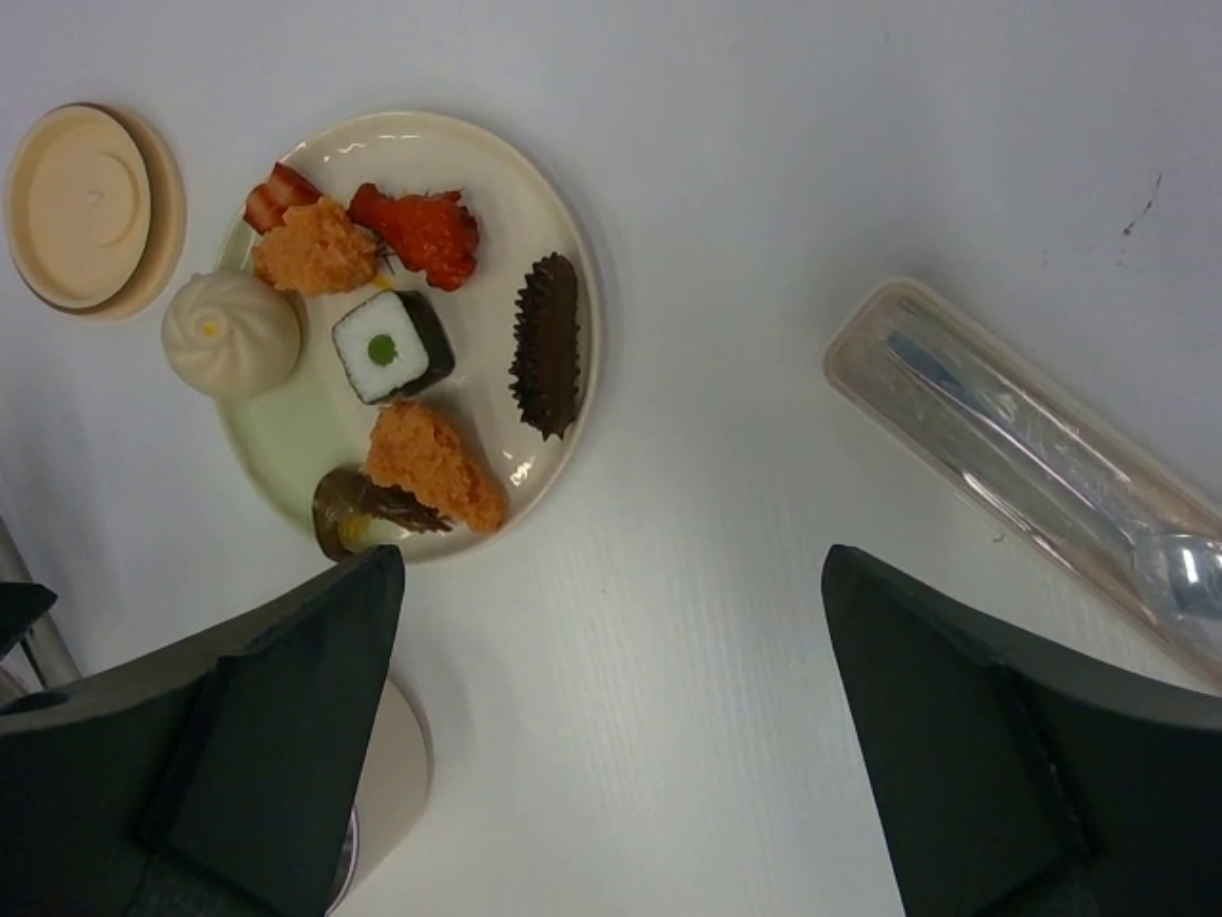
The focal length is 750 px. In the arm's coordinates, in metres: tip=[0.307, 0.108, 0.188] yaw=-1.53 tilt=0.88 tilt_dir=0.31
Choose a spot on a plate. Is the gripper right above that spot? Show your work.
Plate: pixel (291, 434)
Where the gripper would land: (745, 497)
Offset right in the picture: about -0.225 m
Offset up in the picture: about 0.029 m
Picture right, in the arm's axes = (cos(yaw), sin(yaw)) = (cos(-1.53), sin(-1.53)) = (0.041, -0.999)
Picture up, in the arm's axes = (-sin(yaw), cos(yaw)) = (0.999, 0.041)
Move = offset right * picture right + offset up * picture up = -0.225 * (0.041, -0.999) + 0.029 * (0.999, 0.041) = (0.020, 0.226) m
Target = tip + move = (0.307, 0.108) + (0.020, 0.226) = (0.327, 0.334) m
Distance to move = sqrt(0.020^2 + 0.226^2) = 0.227 m
Lined up (within 0.02 m)? 0.227 >= 0.02, so no
